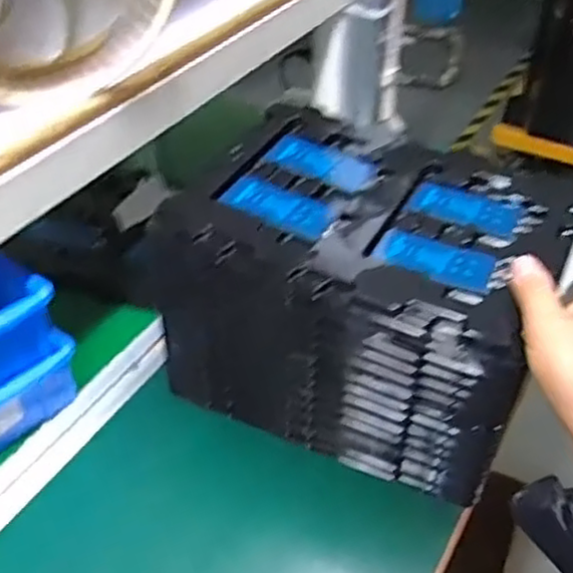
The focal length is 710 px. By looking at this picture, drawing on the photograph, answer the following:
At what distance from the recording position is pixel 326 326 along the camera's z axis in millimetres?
492

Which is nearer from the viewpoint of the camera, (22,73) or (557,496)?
(557,496)

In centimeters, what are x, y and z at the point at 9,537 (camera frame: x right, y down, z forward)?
(-20.7, 18.8, 51.2)

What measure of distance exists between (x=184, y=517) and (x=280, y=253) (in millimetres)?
231

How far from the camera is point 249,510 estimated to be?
57.0 cm

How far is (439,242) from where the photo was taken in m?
0.519

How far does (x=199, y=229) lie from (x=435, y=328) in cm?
17.5

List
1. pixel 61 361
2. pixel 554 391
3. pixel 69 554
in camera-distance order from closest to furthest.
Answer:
1. pixel 554 391
2. pixel 69 554
3. pixel 61 361

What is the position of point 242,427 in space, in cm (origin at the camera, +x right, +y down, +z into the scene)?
(-3.7, 12.0, 58.8)

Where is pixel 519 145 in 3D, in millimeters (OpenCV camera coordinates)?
(664, -391, 2084)

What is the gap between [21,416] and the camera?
55.6 cm

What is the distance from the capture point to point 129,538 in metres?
0.538

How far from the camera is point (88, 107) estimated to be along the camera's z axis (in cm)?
52.5

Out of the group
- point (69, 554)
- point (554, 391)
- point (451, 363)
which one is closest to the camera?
point (554, 391)

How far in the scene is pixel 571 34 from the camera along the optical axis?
1897 mm

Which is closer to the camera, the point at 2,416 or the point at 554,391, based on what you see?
the point at 554,391

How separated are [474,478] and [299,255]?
0.215 metres

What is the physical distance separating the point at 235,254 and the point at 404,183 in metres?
0.164

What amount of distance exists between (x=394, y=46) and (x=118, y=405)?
0.550m

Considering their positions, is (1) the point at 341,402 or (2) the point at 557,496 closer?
(2) the point at 557,496

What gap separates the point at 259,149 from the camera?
0.590m

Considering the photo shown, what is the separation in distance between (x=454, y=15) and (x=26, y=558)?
2.441 metres

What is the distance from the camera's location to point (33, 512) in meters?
0.527
